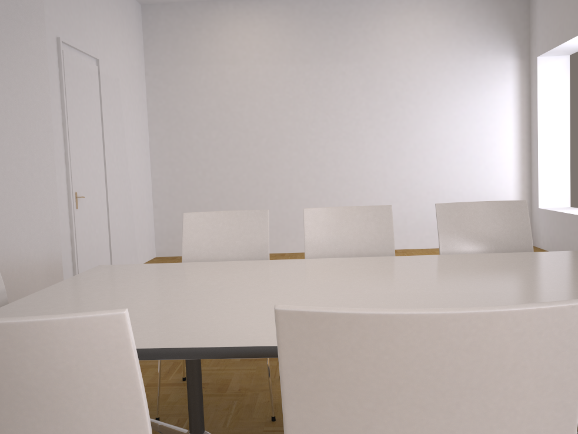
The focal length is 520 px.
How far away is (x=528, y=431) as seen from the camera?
2.73 ft

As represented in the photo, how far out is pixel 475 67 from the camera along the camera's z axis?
272 inches

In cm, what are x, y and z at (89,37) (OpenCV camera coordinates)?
(-210, -189, 546)

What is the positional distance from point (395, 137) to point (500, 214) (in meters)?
4.44

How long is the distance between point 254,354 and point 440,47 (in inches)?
259

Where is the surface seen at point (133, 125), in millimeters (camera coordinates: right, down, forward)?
(-2001, -1174, 6663)

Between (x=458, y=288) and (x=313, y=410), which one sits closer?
(x=313, y=410)

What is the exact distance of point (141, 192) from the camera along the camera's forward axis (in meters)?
6.89

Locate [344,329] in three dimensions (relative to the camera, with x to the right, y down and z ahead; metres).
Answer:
(0.08, 0.16, 0.76)

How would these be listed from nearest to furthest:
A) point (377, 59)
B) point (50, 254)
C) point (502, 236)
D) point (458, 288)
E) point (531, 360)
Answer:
point (531, 360), point (458, 288), point (502, 236), point (50, 254), point (377, 59)

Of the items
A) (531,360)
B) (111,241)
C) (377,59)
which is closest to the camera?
(531,360)

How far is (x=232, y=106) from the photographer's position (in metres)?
7.15

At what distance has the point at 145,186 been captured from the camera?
706 centimetres

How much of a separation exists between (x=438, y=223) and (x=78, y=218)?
364cm

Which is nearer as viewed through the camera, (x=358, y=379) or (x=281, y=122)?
(x=358, y=379)

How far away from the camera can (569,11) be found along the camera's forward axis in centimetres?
573

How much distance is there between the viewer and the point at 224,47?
7.08 metres

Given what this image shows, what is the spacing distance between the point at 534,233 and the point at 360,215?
16.6ft

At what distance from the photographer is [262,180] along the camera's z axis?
23.7ft

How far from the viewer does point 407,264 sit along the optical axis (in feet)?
7.15

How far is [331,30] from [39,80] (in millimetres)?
4074

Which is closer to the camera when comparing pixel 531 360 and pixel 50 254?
pixel 531 360

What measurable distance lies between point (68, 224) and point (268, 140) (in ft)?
10.2
